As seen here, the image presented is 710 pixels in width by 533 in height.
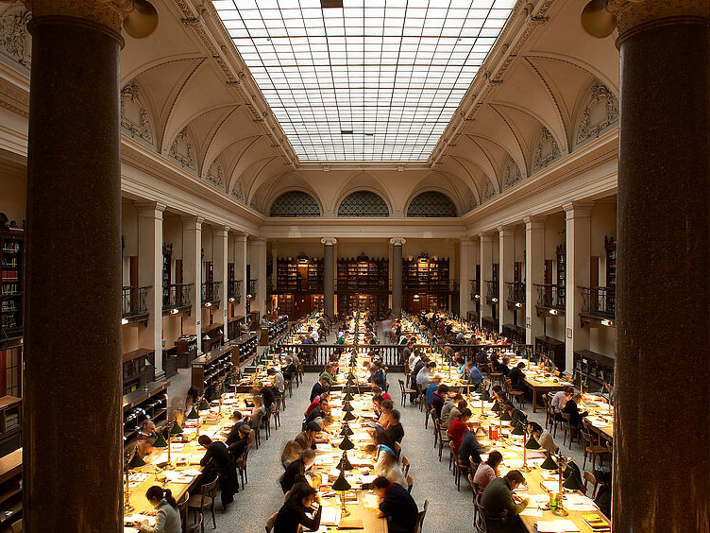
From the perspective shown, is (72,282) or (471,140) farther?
(471,140)

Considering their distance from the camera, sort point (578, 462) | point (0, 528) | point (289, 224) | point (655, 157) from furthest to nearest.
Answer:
point (289, 224) > point (578, 462) > point (0, 528) > point (655, 157)

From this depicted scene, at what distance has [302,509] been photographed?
4.59 m

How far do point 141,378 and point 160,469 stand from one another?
6.86 m

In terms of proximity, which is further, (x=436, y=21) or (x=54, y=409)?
(x=436, y=21)

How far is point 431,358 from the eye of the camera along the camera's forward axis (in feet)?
45.7

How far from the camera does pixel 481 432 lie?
740 centimetres

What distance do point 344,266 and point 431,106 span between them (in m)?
15.4

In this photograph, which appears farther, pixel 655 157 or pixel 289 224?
pixel 289 224

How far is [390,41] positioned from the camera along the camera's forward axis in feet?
34.5

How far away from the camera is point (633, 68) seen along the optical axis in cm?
254

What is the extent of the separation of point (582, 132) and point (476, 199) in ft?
36.5

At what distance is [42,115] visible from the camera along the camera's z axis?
101 inches

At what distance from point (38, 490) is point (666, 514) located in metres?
3.09

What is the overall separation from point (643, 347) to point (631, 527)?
2.96 feet

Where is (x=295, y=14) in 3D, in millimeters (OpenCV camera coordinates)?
(-1132, -4758, 9390)

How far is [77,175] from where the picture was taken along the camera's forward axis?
2.58m

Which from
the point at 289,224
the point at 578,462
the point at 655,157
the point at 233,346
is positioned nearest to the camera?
the point at 655,157

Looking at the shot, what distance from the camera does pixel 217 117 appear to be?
14.7m

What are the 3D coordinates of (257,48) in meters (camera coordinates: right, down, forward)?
(-2.14, -4.77, 10.91)

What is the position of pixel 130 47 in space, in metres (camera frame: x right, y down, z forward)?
(-3.96, -3.86, 8.82)

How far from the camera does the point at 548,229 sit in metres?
16.9

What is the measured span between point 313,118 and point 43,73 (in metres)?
14.2
